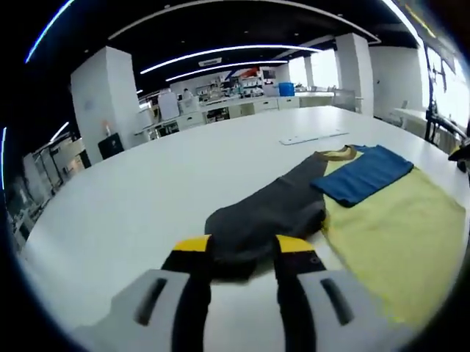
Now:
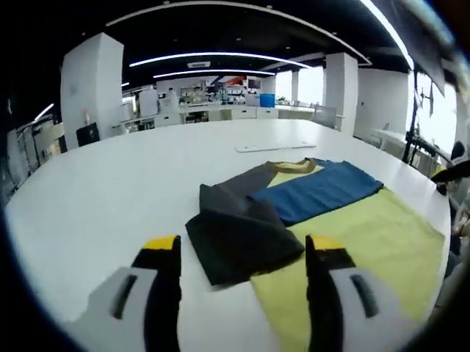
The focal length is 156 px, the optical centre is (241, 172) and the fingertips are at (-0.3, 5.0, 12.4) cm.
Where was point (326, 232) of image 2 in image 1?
[378, 208]
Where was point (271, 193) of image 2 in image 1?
[329, 180]
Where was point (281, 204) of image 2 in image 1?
[340, 189]
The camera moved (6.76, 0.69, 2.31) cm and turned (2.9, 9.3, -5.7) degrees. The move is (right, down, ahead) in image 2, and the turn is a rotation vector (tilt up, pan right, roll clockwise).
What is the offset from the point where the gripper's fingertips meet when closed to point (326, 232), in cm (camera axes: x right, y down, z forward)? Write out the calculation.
Match in image 1: (378, 208)
Lens distortion: too large to triangulate
Depth ≈ 17.6 cm
Right of the camera ≈ 11.4 cm
Down from the camera ≈ 8.0 cm
From the fingertips = (right, down, depth) − fingertips = (11.4, 8.0, 17.6) − (-0.3, 5.0, 12.4) = (11.7, 3.0, 5.2) cm
Between the fingers? no
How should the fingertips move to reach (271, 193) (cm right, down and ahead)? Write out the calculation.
Match in image 1: (329, 180)
Lens distortion: too large to triangulate
Depth ≈ 24.8 cm
Right of the camera = (x − centre x) × depth / focal length = (271 − 241) × 24.8 / 156 = 4.8 cm
Down from the camera = (y − centre y) × depth / focal length = (193 − 172) × 24.8 / 156 = 3.3 cm
From the fingertips = (right, down, depth) − fingertips = (4.8, 3.3, 24.8) − (-0.3, 5.0, 12.4) = (5.1, -1.7, 12.4) cm
Between the fingers? no
